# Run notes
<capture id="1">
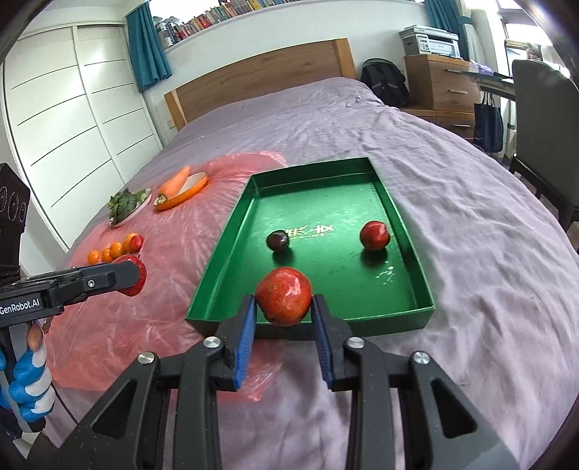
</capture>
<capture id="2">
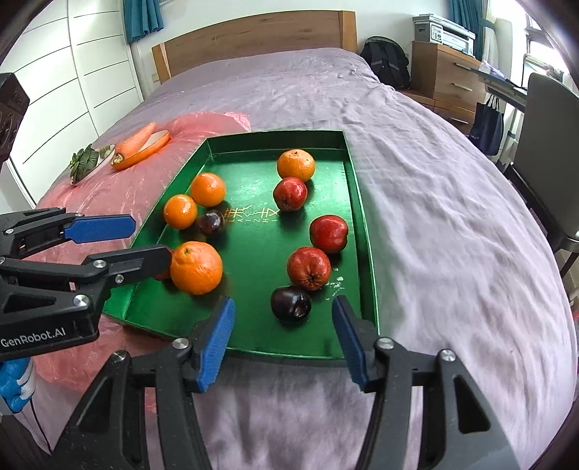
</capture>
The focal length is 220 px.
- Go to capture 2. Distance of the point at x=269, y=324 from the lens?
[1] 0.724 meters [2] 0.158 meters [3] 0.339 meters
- 2
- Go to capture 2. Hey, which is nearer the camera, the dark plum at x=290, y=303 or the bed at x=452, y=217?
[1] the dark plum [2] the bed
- 1
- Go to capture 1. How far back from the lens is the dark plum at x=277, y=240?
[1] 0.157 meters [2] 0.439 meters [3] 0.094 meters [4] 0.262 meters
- 4
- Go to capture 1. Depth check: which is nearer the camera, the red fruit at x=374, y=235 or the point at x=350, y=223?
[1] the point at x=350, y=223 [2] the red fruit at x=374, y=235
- 2
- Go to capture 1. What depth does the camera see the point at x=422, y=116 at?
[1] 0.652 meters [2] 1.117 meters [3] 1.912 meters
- 2
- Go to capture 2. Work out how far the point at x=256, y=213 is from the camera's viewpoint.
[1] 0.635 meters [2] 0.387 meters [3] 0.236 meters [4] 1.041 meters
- 3
